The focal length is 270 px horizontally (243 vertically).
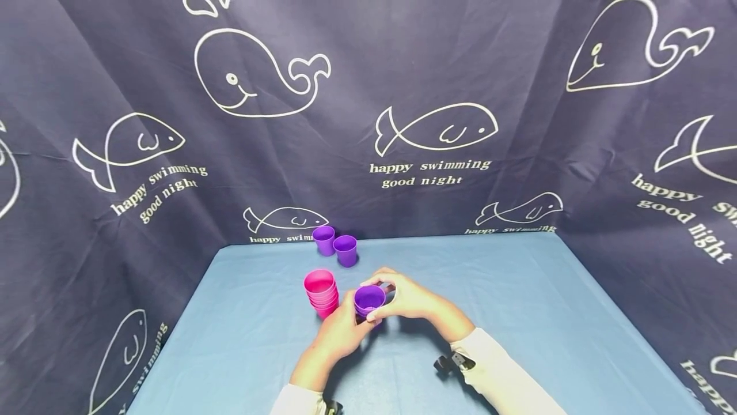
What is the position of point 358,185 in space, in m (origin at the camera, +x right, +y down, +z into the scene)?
(-0.009, -0.056, 0.626)

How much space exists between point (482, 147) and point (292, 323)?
1.939 ft

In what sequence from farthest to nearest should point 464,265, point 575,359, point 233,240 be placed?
1. point 233,240
2. point 464,265
3. point 575,359

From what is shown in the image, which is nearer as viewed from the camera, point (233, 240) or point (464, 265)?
point (464, 265)

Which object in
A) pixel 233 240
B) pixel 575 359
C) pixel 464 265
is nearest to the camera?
pixel 575 359

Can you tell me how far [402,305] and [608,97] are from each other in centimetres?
60.1

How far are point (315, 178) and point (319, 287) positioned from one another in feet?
0.860

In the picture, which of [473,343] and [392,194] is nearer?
[473,343]

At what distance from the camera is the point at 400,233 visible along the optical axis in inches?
31.11

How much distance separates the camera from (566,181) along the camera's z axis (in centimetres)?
66.0

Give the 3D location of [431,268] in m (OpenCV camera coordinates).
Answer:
(0.183, 0.178, 0.711)

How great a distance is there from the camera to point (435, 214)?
72.1 cm

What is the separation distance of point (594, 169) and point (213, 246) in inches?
39.27

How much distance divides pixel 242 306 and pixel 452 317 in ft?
1.592

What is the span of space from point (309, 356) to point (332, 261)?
1.087 feet

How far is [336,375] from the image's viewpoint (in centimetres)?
52.6

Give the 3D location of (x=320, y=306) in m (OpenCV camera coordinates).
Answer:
(-0.083, 0.221, 0.542)

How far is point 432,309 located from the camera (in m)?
0.481

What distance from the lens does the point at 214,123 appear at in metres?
0.532

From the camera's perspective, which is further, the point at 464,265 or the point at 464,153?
the point at 464,265

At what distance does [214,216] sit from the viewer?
74.4 cm

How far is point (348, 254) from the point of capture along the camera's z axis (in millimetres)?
708

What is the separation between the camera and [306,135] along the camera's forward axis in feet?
1.742
